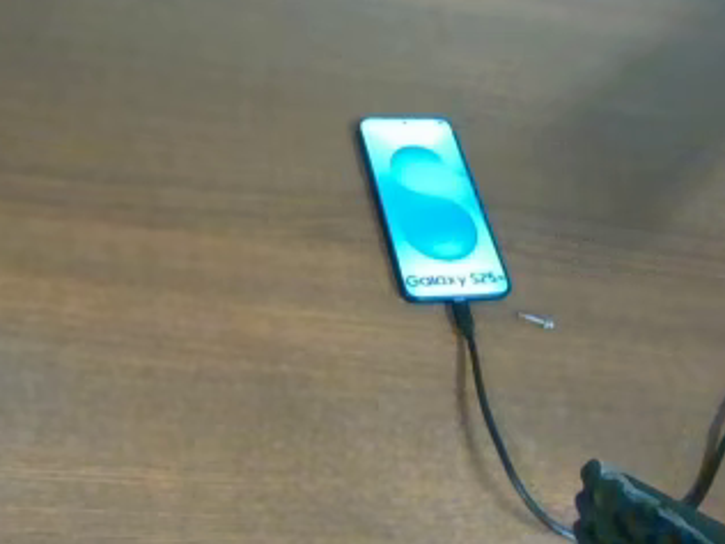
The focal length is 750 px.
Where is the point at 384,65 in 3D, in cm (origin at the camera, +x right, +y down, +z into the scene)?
(1.6, -16.9, 61.5)

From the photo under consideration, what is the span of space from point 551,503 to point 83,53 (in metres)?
0.442

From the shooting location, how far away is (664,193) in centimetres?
61.8

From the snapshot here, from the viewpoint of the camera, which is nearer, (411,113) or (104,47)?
(104,47)

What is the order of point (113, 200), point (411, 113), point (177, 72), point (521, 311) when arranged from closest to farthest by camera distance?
point (113, 200), point (521, 311), point (177, 72), point (411, 113)

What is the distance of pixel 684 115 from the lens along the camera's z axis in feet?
2.232

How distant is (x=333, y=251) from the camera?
1.645 ft

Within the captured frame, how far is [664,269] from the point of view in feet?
1.885

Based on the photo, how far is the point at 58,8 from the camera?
21.83 inches

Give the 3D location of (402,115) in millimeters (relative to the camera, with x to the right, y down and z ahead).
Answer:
(29, -121, 588)

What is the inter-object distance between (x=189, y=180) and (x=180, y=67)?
112mm

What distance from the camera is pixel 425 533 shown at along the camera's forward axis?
417 millimetres

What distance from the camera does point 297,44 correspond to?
60.2cm

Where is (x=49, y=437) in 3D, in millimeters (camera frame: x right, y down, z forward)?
(-168, 89, 382)

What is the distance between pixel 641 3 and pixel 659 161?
0.703 feet

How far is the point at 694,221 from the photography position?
2.003 feet

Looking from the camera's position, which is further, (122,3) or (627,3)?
(627,3)

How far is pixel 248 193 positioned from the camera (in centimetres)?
50.7

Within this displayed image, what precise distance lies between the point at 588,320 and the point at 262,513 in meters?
0.260

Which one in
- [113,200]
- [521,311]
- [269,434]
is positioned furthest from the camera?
[521,311]

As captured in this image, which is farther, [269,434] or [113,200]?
[113,200]

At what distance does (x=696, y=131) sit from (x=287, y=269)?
0.392 m

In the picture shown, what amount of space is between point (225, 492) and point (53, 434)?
98 mm
